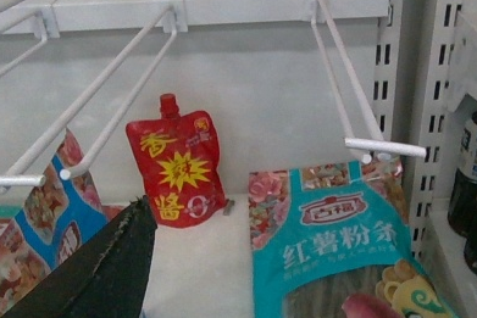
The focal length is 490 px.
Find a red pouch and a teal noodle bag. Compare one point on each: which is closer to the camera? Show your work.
Red pouch: at (173, 146), depth ≈ 55.2 cm
Teal noodle bag: at (350, 314), depth ≈ 42.9 cm
Depths: 42.9 < 55.2
Answer: teal noodle bag
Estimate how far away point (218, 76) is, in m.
0.57
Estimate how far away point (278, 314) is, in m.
0.46
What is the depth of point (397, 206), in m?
0.58
